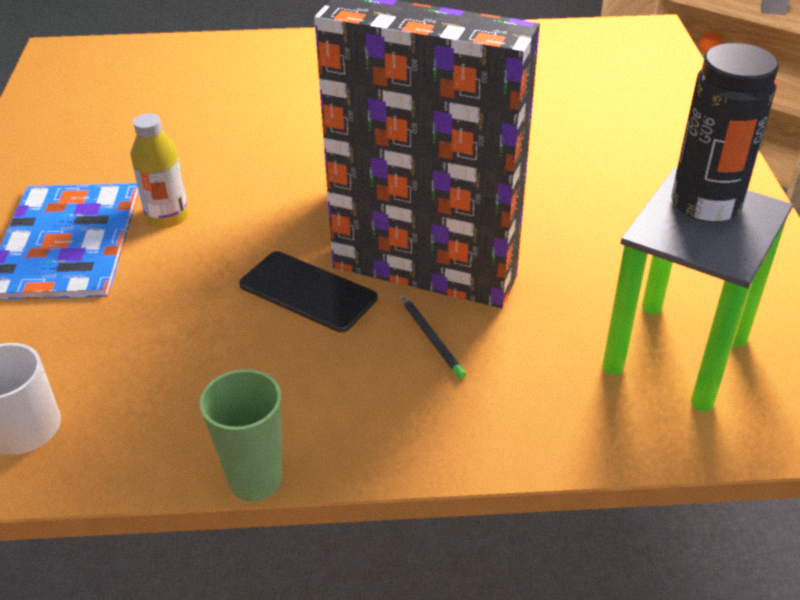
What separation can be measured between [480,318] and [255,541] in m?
0.943

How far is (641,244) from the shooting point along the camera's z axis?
33.68 inches

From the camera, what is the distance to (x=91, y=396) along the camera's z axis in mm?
957

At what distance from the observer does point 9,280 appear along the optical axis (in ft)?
3.524

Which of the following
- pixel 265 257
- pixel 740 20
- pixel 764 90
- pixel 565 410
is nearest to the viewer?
pixel 764 90

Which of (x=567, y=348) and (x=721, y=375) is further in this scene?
(x=567, y=348)

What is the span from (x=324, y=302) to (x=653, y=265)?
1.148 ft

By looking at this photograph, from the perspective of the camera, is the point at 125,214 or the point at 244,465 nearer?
the point at 244,465

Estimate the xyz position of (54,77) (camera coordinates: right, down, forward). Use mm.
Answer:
(-516, -332, 1438)

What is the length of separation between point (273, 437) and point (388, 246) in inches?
12.10

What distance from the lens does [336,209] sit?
1.040 meters

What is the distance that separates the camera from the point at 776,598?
5.564 feet

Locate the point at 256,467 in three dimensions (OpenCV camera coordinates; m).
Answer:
(-0.123, 0.143, 0.823)

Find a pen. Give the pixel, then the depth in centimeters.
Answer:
(434,339), 99.9 centimeters

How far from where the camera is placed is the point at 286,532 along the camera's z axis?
1.809 m

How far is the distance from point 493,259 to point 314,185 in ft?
1.040

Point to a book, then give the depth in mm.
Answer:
(66,241), 1125 mm

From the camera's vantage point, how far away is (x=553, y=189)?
3.973 ft

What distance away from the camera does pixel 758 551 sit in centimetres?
176.7
